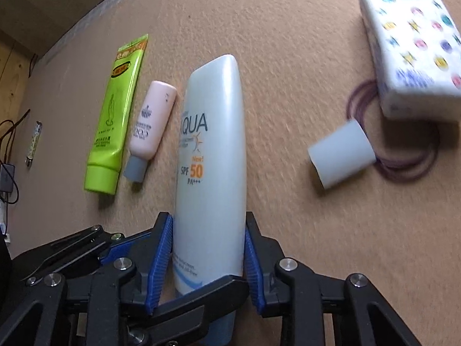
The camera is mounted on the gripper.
### Turn this photo 90° to the right: does the small pink bottle @ (150,124) end up above or below the small white cylinder @ (345,151)?
Above

### In a mirrored copy of this image, which would be further right, the small white cylinder @ (345,151) or the small pink bottle @ (150,124)?
The small pink bottle

